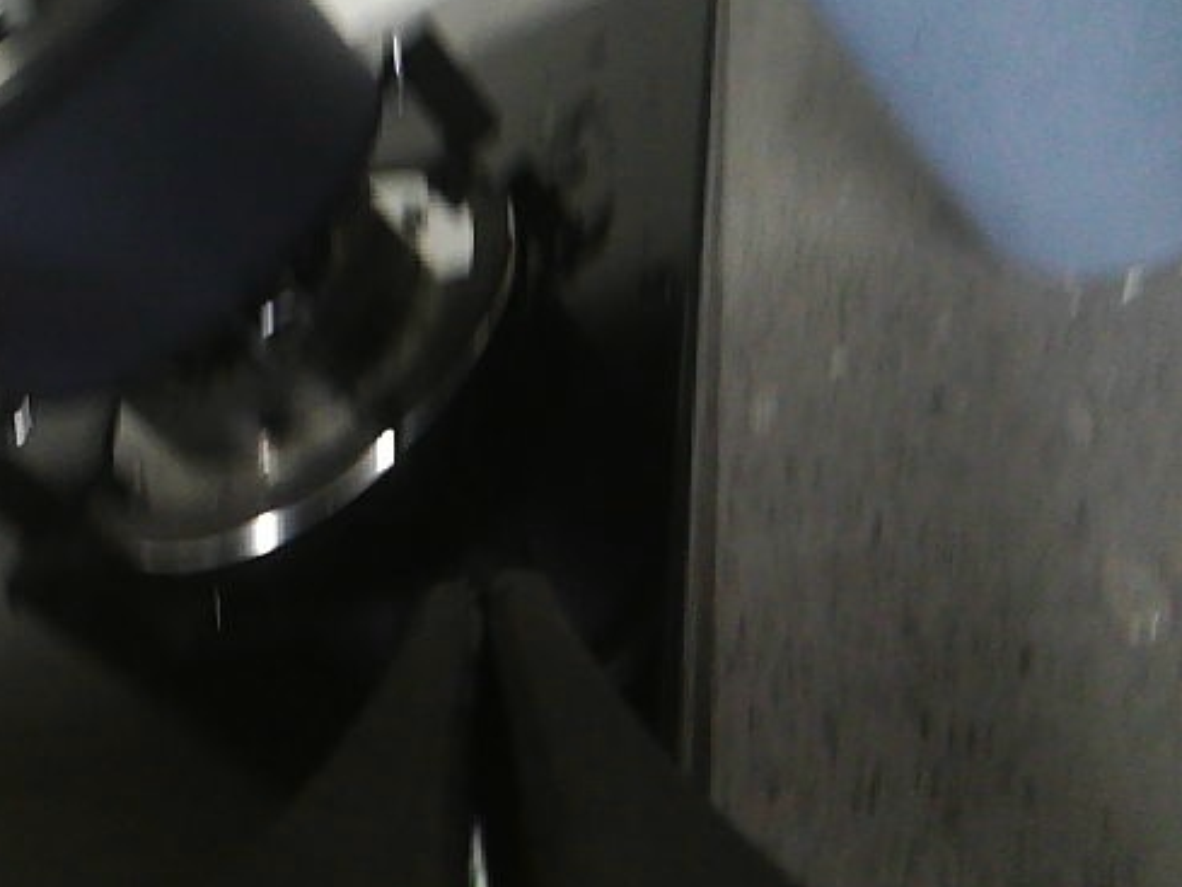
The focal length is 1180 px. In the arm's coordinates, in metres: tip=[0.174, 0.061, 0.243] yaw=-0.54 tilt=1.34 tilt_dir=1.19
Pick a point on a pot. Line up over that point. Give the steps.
Pot: at (80, 175)
Going straight down, the gripper lands: below the picture
Gap right in the picture: about -0.096 m
Gap up in the picture: about 0.170 m
Picture right, in the arm's axes = (cos(yaw), sin(yaw)) = (cos(-0.54), sin(-0.54)) = (0.858, -0.514)
Picture up, in the arm's axes = (-sin(yaw), cos(yaw)) = (0.514, 0.858)
Move = gap right * picture right + gap up * picture up = -0.096 * (0.858, -0.514) + 0.170 * (0.514, 0.858) = (0.005, 0.195) m
New position = tip + move = (0.174, 0.061) + (0.005, 0.195) = (0.179, 0.256) m
Length of the move = sqrt(0.005^2 + 0.195^2) = 0.195 m
Lined up to begin with (within 0.02 m)? 0.195 >= 0.02, so no
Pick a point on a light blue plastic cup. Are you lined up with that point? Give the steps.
Light blue plastic cup: at (1021, 10)
Going straight down, the gripper lands: below the picture
Gap right in the picture: about 0.086 m
Gap up in the picture: about 0.118 m
Picture right, in the arm's axes = (cos(yaw), sin(yaw)) = (cos(-0.54), sin(-0.54)) = (0.858, -0.514)
Picture up, in the arm's axes = (-sin(yaw), cos(yaw)) = (0.514, 0.858)
Move = gap right * picture right + gap up * picture up = 0.086 * (0.858, -0.514) + 0.118 * (0.514, 0.858) = (0.134, 0.057) m
New position = tip + move = (0.174, 0.061) + (0.134, 0.057) = (0.308, 0.118) m
Length of the move = sqrt(0.134^2 + 0.057^2) = 0.146 m
Lined up (within 0.02 m)? 0.146 >= 0.02, so no
